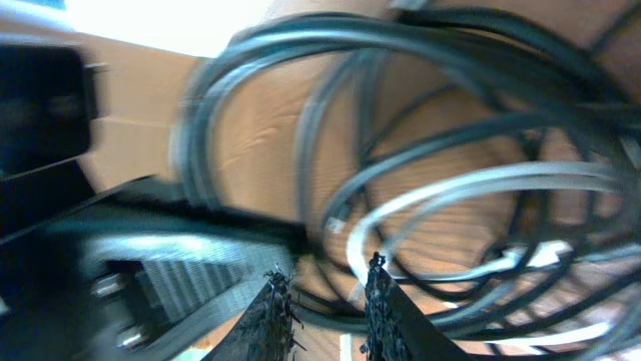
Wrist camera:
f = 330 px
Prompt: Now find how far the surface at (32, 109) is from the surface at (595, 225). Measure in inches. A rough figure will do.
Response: 9 inches.

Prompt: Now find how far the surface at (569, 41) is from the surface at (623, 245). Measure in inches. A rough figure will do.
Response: 4 inches.

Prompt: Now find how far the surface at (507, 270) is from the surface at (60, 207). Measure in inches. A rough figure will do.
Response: 8 inches.

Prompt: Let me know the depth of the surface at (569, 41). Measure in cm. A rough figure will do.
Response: 15 centimetres.

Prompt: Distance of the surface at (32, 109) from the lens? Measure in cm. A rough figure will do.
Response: 11 centimetres.

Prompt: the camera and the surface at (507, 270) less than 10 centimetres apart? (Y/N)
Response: N.

